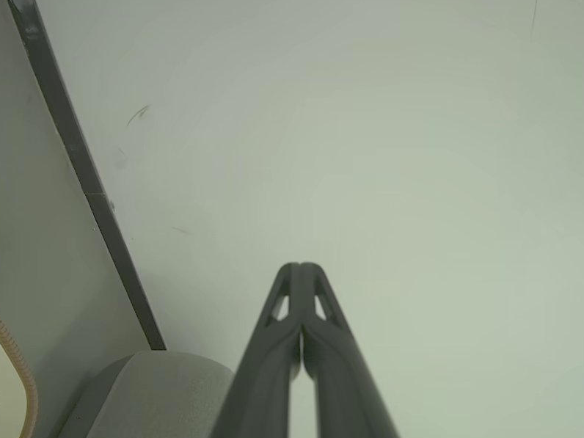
Range to the surface at (129, 56) (cm)? 46.3
How far back from the lens is the surface at (524, 326) (cm)? 49.1
How much distance lies between the surface at (129, 56) and the surface at (524, 326), point to point (cm)? 65.3
Can you tell how far the surface at (315, 113) is from the camera (cm)? 44.3
Would you say the surface at (530, 319) lies more than 30 cm from where the camera is? yep
how far away is the surface at (201, 128) from the camera in this shot
Answer in cm. 47.7
